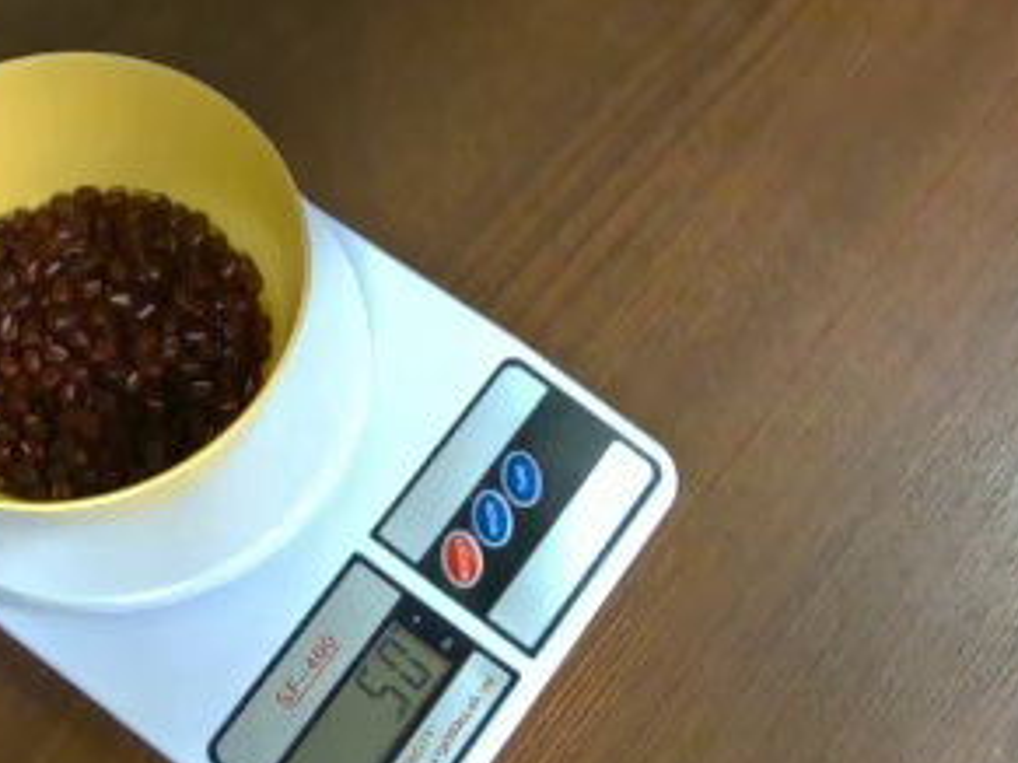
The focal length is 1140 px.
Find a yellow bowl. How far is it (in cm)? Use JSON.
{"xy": [64, 120], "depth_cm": 29.9}
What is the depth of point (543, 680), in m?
0.31
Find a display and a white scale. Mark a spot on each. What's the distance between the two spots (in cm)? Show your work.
Display: pixel (383, 698), depth ≈ 30.5 cm
White scale: pixel (320, 621), depth ≈ 30.7 cm
Difference across the image ≈ 2.7 cm
Depth difference = 30.7 - 30.5 = 0.2 cm
Straight-line distance = sqrt(difference across the image^2 + depth difference^2) = sqrt(2.7^2 + 0.2^2) = 2.7 cm
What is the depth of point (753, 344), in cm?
35.3
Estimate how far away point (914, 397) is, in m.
0.35
